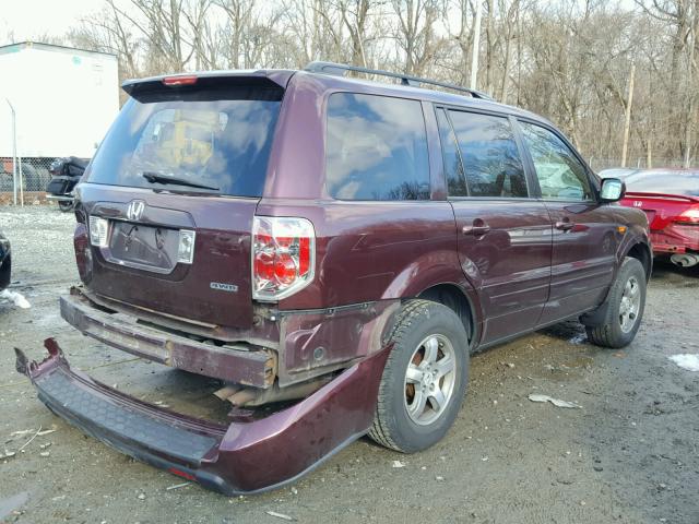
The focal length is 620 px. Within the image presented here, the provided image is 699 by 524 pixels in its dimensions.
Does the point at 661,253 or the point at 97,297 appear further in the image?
the point at 661,253

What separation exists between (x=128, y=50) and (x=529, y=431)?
135ft

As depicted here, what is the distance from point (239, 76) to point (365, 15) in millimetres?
25694

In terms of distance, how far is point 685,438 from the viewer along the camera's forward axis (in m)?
3.75

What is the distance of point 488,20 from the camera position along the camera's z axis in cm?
2497

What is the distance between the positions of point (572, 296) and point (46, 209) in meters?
14.0

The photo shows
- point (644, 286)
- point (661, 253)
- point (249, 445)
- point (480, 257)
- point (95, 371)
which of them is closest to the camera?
point (249, 445)

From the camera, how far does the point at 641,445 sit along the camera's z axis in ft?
11.9

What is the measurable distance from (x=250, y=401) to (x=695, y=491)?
2.29 meters

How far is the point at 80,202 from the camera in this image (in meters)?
3.43

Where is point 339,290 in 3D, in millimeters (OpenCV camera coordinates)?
(-47, 131, 2807)

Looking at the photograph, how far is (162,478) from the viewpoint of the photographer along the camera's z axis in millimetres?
3088

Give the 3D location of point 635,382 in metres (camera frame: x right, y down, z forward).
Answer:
(2.16, 0.91, 4.68)

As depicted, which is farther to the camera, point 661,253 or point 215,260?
point 661,253

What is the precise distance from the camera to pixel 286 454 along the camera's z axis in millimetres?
2619

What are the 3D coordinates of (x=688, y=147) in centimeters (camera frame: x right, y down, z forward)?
(1710, -575, 3117)

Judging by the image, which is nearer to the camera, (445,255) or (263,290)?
(263,290)

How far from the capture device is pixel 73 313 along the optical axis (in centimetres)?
339

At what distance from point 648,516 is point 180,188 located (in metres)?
2.69

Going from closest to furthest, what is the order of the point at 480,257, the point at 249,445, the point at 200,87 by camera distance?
the point at 249,445
the point at 200,87
the point at 480,257

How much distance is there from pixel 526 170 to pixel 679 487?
2.14 meters

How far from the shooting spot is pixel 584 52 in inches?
1401

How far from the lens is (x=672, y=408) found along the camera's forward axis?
420 cm
